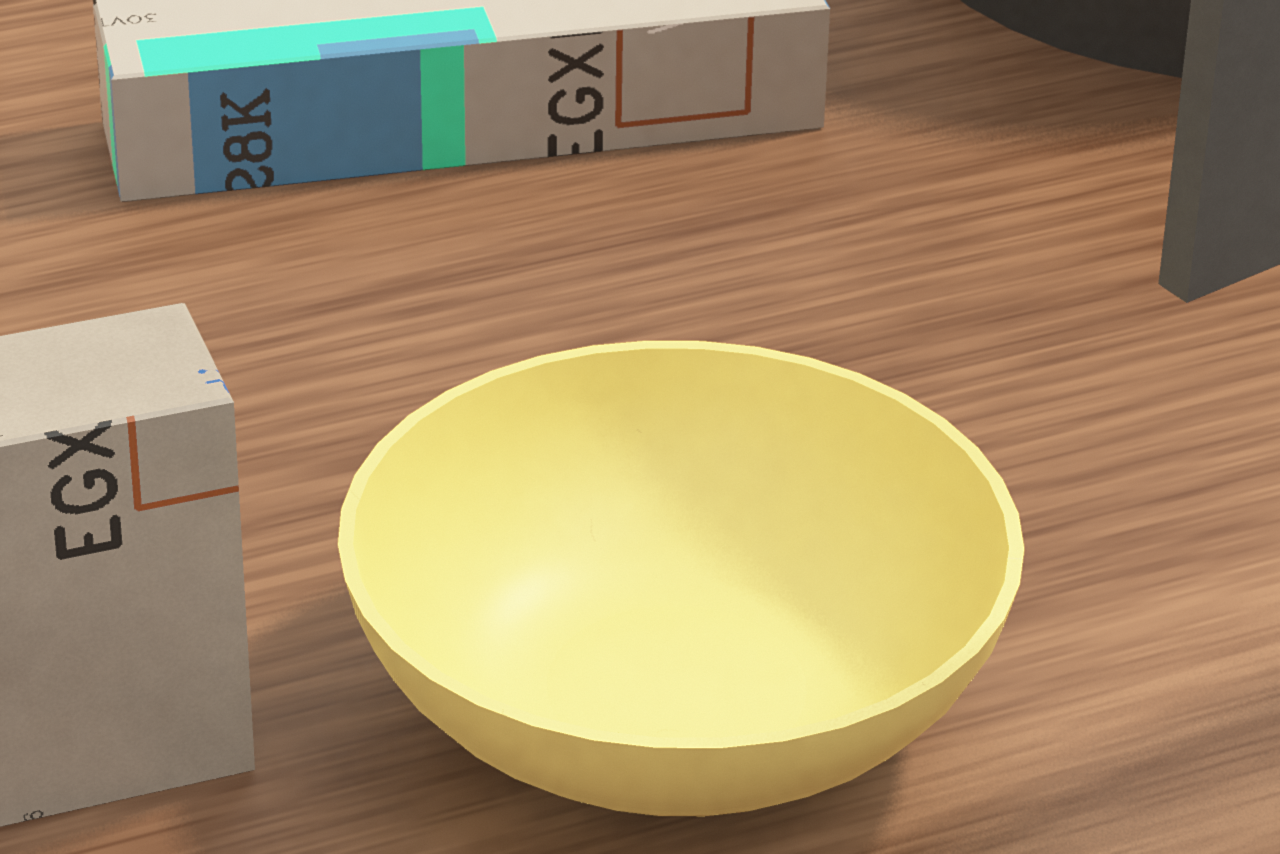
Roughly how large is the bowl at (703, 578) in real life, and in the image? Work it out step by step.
Physical size ~ 13.4 cm
Edges: (345, 578), (1019, 578)
Size in the image = 1019 - 345 = 674 px
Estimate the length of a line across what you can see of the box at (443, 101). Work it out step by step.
Physical size ~ 18.7 cm
Edges: (101, 101), (824, 101)
Size in the image = 824 - 101 = 723 px
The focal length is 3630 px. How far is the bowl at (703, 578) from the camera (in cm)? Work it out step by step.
Depth = focal length * physical size / size in the image = 3630 * 13.4 / 674 = 72.2 cm
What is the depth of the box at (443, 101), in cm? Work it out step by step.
Depth = focal length * physical size / size in the image = 3630 * 18.7 / 723 = 93.9 cm
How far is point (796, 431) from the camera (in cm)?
78.8
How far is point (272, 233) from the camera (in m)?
0.91
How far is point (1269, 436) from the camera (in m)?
0.84
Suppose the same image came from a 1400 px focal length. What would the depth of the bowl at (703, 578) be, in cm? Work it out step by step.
Depth = focal length * physical size / size in the image = 1400 * 13.4 / 674 = 27.8 cm
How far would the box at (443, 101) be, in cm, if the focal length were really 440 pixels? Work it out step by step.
Depth = focal length * physical size / size in the image = 440 * 18.7 / 723 = 11.4 cm
